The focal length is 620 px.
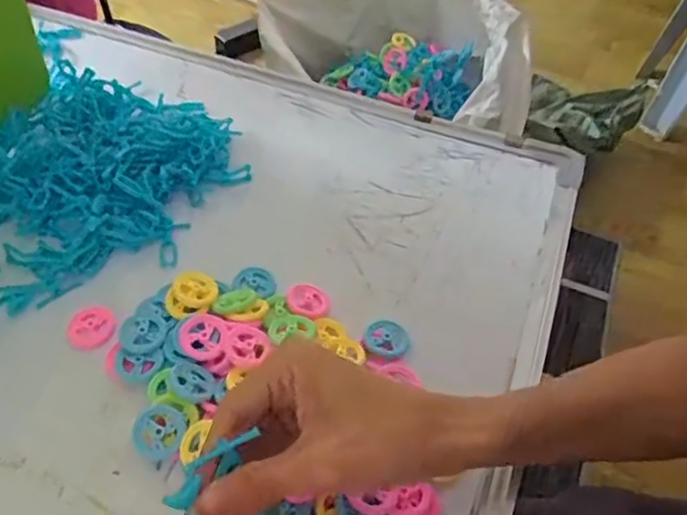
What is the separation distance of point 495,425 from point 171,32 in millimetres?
1488

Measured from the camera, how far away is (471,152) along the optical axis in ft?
1.810

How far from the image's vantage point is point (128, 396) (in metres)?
0.369

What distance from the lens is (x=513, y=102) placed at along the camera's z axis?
87.5 cm

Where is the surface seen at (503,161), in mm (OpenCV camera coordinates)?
(137, -83, 545)

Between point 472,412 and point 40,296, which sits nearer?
point 472,412

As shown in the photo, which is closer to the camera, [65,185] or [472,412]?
[472,412]

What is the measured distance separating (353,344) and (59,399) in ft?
0.597

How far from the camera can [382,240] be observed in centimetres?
47.5

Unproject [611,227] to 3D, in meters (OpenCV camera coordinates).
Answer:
(0.498, -0.056, 1.194)

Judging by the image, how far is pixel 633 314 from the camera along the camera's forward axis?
1111mm

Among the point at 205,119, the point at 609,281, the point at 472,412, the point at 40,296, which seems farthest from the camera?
the point at 609,281

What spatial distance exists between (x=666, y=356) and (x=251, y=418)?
0.250m

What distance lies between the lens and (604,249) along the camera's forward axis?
1.165 metres

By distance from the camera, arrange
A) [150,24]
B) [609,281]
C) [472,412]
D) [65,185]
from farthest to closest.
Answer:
1. [150,24]
2. [609,281]
3. [65,185]
4. [472,412]

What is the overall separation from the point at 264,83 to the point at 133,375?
0.328 meters

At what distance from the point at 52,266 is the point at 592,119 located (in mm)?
1036

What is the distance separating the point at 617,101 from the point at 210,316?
1.117 metres

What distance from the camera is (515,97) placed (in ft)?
2.845

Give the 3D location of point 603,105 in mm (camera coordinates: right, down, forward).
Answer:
(500, -294, 1234)

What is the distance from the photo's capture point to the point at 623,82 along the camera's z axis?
1.750 meters

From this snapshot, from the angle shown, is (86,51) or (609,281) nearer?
(86,51)

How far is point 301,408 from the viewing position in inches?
10.96
